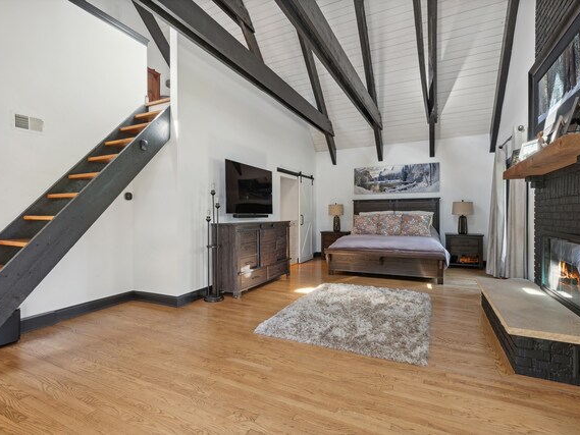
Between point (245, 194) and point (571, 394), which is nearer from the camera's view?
point (571, 394)

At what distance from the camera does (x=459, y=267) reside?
20.1ft

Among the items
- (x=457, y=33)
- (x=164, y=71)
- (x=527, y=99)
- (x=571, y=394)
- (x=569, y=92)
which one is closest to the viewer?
(x=571, y=394)

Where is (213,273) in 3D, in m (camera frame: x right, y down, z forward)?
(-1.02, 0.75, 3.94)

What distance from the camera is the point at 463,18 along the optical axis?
15.0ft

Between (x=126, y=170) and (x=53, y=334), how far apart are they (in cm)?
165

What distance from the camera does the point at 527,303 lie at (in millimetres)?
2558

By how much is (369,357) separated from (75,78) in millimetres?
4071

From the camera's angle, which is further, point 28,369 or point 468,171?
point 468,171

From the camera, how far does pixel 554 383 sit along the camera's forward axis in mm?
1984

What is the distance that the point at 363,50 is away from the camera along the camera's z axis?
16.0ft

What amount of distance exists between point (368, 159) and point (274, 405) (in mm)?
6451

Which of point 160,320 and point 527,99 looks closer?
point 160,320

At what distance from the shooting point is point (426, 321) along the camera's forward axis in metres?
3.02

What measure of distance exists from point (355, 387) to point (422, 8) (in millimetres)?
5204

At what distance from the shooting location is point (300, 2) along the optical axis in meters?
2.87

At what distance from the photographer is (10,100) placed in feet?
8.81

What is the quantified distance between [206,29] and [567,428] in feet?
12.5

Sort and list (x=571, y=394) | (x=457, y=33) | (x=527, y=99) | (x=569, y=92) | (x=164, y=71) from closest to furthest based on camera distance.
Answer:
(x=571, y=394) → (x=569, y=92) → (x=527, y=99) → (x=457, y=33) → (x=164, y=71)

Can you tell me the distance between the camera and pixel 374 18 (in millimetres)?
4706

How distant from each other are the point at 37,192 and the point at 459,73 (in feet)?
21.2

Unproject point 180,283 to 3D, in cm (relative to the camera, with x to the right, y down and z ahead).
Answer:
(-132, 80, 358)

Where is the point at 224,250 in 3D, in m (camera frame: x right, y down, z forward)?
(-0.89, 0.44, 4.01)
